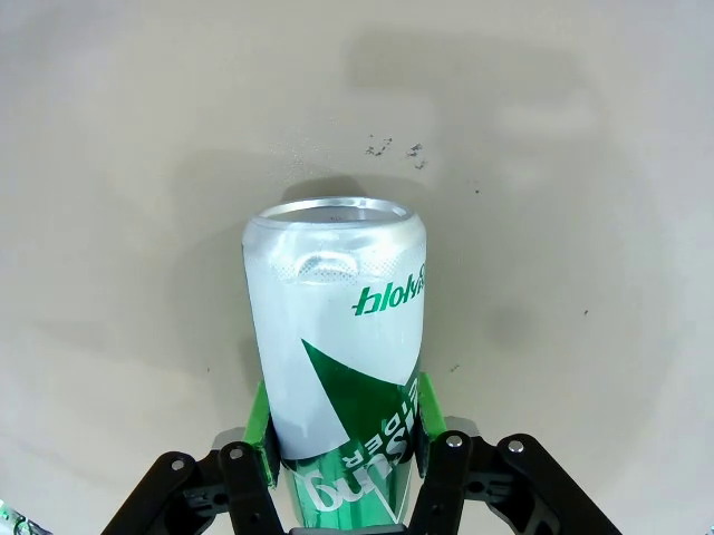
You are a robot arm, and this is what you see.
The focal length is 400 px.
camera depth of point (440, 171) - 0.131 meters
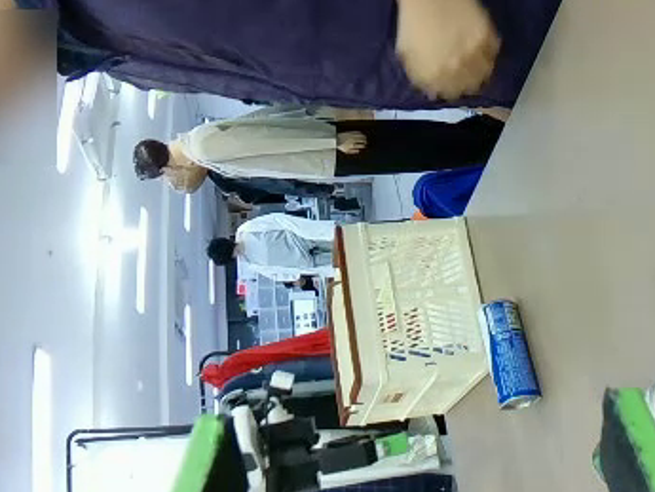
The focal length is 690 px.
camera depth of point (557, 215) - 0.707 meters
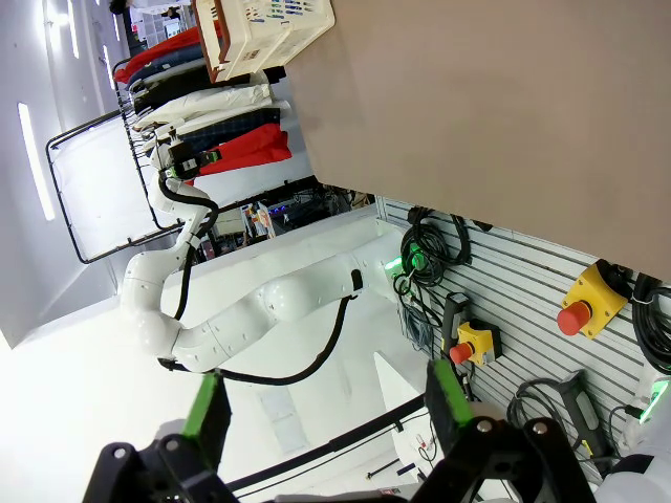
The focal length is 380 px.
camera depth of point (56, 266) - 2.530 meters
